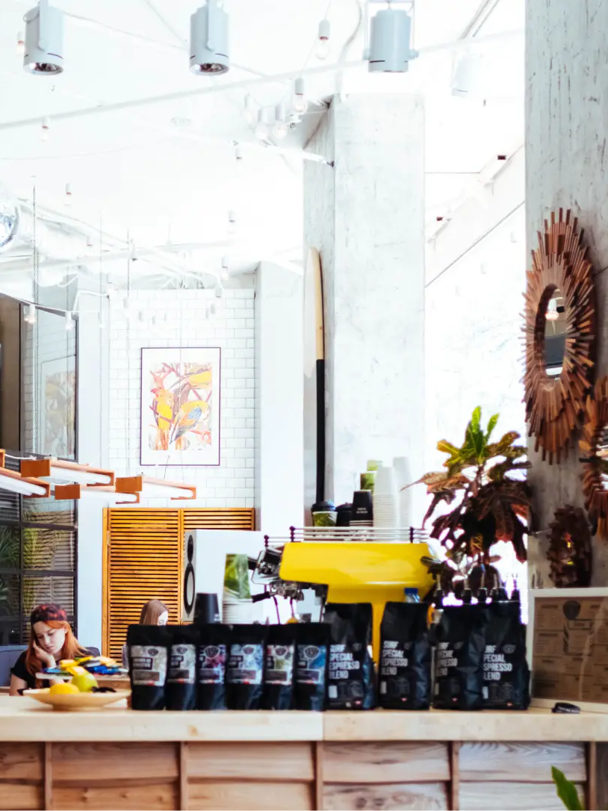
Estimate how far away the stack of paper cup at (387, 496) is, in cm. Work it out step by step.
Edge pixels: (385, 465), (386, 528)
Physical span ≈ 22.8 cm
Span in pixels = √((386 − 385)² + (528 − 465)²) = 63 px
Focal length ≈ 1430 px
Depth = focal length × physical span / span in pixels = 1430 × 22.8 / 63 = 517.5 cm
